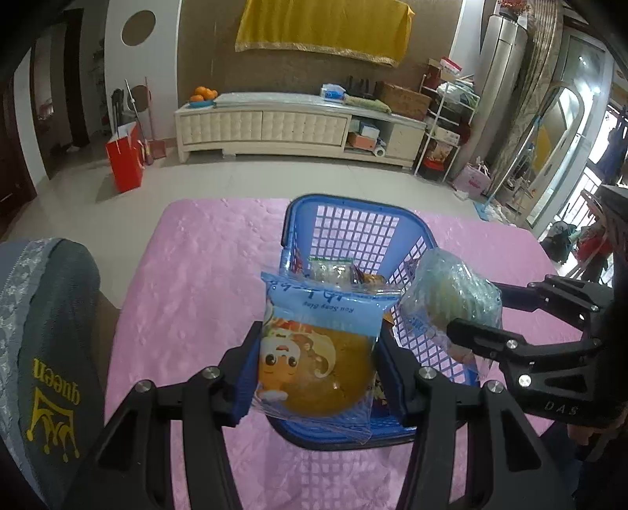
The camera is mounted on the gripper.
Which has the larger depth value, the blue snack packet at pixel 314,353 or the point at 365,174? the point at 365,174
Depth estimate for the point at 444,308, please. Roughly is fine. about 14 centimeters
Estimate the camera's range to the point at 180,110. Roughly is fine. about 109 centimeters
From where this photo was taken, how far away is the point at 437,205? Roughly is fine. about 144 centimeters
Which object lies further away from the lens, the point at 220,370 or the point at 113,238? the point at 113,238
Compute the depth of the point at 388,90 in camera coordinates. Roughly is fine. about 128 centimeters
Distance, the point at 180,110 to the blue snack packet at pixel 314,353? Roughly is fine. about 164 centimeters
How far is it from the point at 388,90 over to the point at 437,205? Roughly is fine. about 87 centimeters
